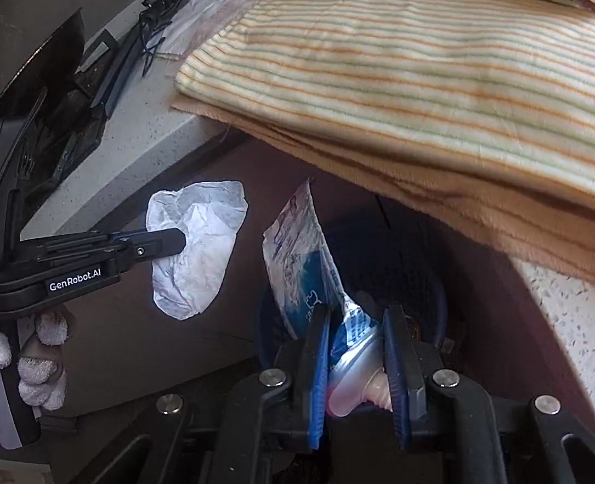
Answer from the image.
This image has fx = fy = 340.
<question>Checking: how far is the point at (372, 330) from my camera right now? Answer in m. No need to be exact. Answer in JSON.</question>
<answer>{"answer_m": 0.11}</answer>
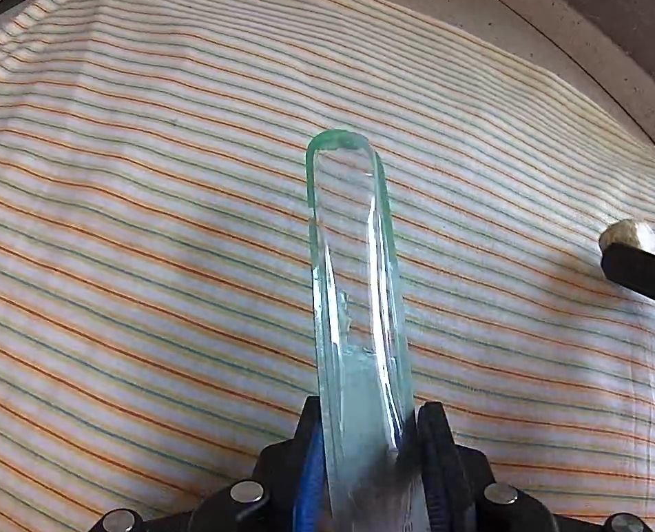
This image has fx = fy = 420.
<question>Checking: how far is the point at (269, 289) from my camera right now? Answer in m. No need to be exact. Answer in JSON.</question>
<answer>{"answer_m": 0.14}</answer>
